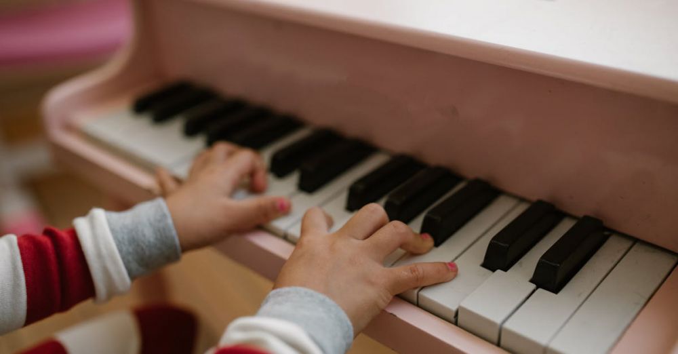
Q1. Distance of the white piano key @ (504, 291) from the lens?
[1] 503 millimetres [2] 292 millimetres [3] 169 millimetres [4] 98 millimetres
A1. [1]

